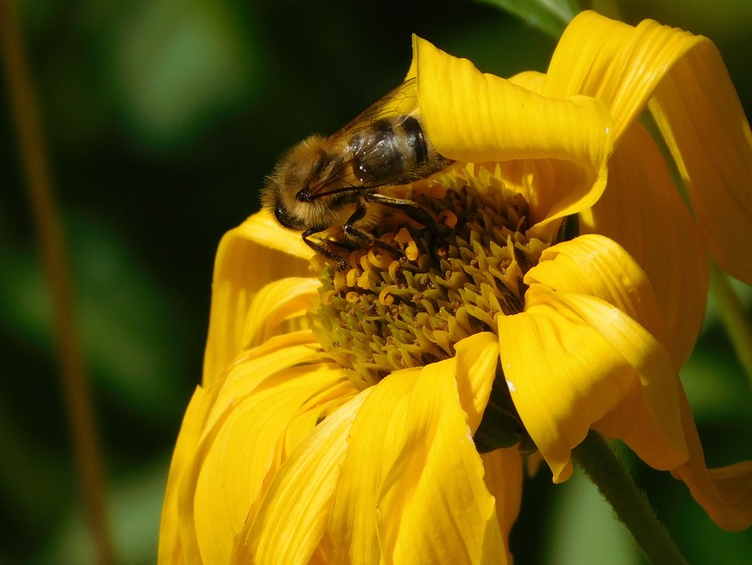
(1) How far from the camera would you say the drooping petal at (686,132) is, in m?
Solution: Roughly 0.109 metres from the viewpoint.
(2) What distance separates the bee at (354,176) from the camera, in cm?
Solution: 12.2 centimetres.
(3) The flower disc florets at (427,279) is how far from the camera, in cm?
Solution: Maybe 11.7 centimetres.
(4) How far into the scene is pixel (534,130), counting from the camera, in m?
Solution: It's 0.106 metres away.
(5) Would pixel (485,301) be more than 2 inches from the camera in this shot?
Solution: Yes.
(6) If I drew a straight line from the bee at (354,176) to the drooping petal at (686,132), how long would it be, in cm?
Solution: The distance is about 2.6 centimetres.
